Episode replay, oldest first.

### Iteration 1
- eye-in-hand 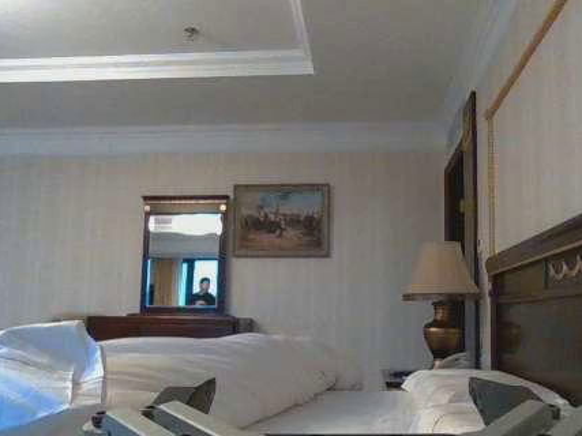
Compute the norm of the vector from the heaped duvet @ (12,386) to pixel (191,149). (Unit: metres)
about 3.94 m
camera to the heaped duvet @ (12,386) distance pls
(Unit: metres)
about 0.80 m
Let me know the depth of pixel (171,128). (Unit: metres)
about 4.66 m
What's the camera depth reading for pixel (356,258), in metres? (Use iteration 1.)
about 4.28 m

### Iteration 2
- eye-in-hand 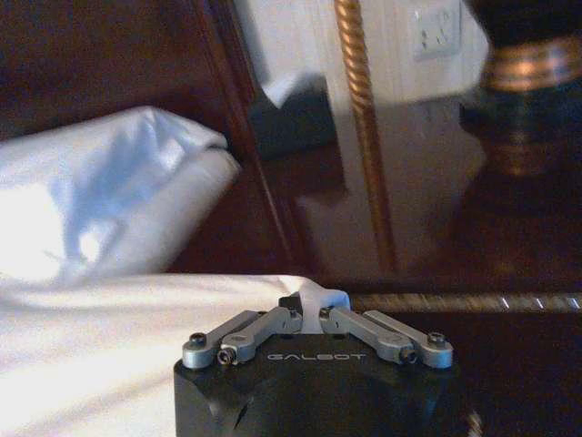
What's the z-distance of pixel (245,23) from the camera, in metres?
about 0.70 m
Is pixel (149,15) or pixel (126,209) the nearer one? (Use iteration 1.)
pixel (149,15)
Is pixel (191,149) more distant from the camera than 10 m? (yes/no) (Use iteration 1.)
no
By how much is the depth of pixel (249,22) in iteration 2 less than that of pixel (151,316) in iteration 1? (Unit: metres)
3.21 m
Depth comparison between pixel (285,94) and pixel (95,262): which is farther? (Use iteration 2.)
pixel (285,94)
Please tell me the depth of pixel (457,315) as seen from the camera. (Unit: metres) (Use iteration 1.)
about 3.10 m
